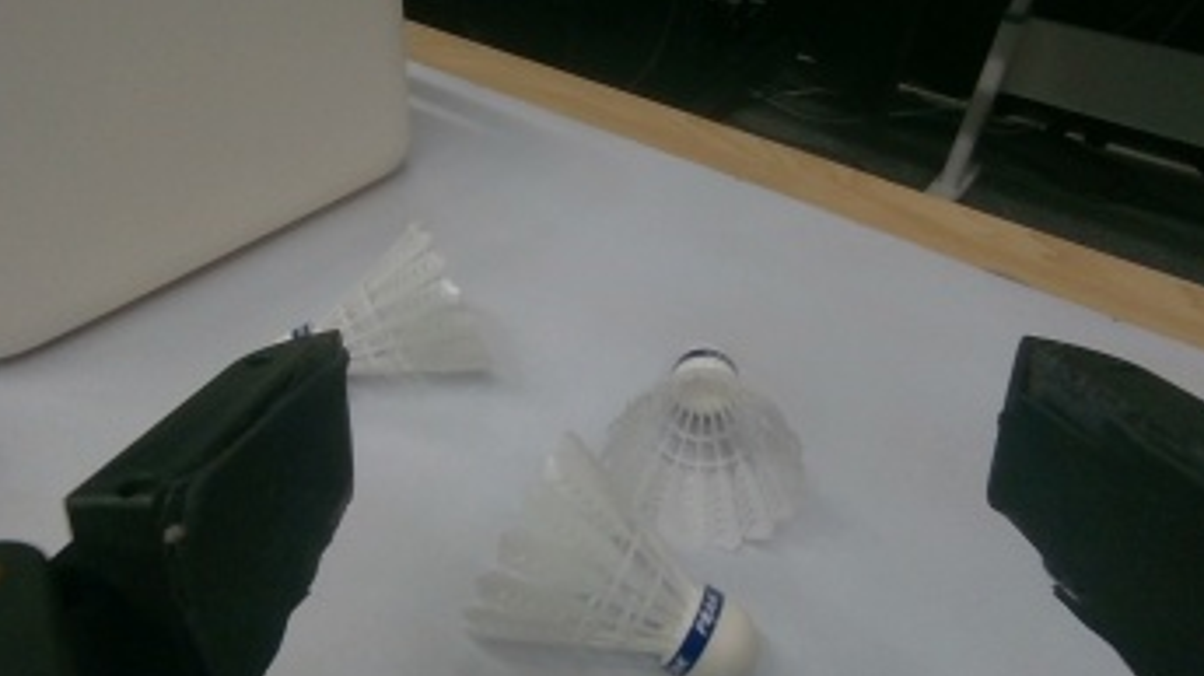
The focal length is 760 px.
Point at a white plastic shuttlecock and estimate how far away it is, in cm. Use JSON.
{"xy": [701, 457], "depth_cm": 27.9}
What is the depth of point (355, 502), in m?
0.262
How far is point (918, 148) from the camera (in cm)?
185.6
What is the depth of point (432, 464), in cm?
27.7
